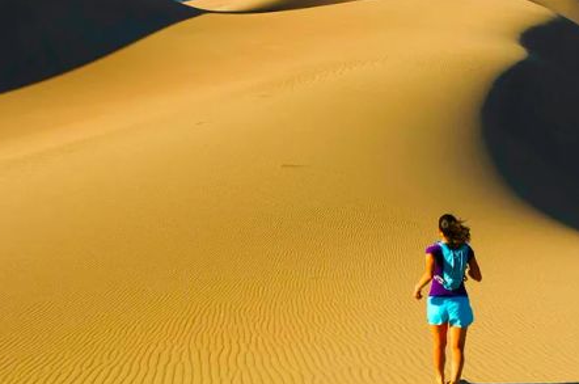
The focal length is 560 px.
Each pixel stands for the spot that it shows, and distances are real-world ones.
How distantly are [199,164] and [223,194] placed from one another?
5.94 ft

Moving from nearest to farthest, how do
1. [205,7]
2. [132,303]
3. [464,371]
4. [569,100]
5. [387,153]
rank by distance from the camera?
[464,371], [132,303], [387,153], [569,100], [205,7]

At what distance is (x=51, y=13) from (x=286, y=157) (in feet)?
86.5

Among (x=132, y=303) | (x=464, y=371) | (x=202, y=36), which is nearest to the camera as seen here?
(x=464, y=371)

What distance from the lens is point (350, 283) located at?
29.8 ft

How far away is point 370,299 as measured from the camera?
8.53 meters

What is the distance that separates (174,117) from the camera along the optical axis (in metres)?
18.2

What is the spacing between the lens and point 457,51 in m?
23.1

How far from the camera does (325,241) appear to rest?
1053 centimetres

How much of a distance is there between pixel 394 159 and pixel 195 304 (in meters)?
7.46

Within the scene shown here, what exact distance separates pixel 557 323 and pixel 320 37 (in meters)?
25.7

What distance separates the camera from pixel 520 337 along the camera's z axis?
7.19 m

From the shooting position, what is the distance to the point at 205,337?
735 cm

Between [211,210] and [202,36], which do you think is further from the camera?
[202,36]

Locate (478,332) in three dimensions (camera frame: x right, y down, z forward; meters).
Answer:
(2.55, 1.89, 7.39)

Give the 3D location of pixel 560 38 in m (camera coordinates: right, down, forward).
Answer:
(15.68, -8.89, 31.56)

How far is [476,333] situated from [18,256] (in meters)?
7.55

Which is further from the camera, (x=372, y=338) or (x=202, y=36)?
(x=202, y=36)

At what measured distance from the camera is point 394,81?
18991 mm

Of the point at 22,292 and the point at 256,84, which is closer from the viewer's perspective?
the point at 22,292

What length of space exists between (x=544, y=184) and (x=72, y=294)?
1167cm

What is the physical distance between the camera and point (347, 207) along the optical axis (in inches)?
466

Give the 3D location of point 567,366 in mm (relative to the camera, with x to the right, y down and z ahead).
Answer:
(3297, 2065, 6417)
